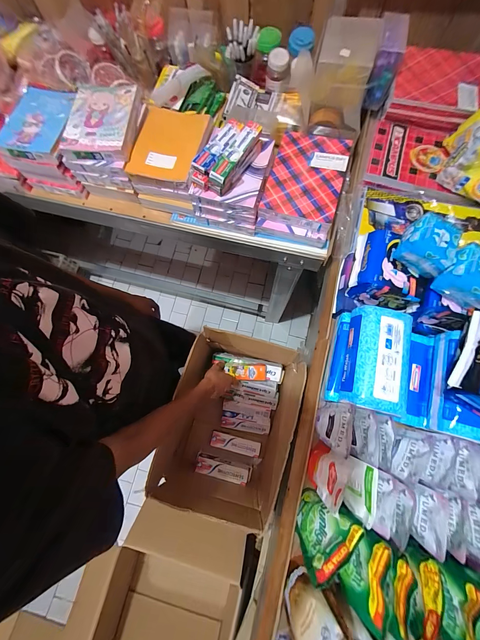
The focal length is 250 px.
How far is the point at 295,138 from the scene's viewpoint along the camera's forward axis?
647 mm

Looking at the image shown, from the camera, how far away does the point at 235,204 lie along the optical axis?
1.918 feet

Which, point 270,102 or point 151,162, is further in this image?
point 270,102

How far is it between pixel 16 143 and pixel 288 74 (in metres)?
0.716

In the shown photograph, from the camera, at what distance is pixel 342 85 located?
573mm

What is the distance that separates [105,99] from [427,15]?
923mm

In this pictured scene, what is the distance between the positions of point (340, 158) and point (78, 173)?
663mm

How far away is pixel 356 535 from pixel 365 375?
23.8 cm

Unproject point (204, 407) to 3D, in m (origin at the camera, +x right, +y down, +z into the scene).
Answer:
(-0.132, 0.322, 0.924)

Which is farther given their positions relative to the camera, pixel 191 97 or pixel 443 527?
pixel 191 97

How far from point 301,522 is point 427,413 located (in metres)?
0.319

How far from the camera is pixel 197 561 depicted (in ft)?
1.883

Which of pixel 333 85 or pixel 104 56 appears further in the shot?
pixel 104 56

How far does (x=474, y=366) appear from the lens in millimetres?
392

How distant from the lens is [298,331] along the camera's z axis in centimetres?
135.3

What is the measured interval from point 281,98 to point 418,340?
0.731m

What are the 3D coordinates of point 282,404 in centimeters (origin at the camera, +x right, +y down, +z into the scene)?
(13.1, 26.3, 78.3)

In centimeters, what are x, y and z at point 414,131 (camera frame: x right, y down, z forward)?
(47.1, -50.9, 67.9)

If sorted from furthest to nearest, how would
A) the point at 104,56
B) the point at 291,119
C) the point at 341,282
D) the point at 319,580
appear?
the point at 104,56 → the point at 291,119 → the point at 341,282 → the point at 319,580

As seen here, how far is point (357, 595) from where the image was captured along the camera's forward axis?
37.1 centimetres

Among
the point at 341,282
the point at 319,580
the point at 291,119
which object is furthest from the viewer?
the point at 291,119

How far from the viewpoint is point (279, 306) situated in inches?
43.39

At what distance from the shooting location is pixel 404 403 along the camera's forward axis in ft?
1.427
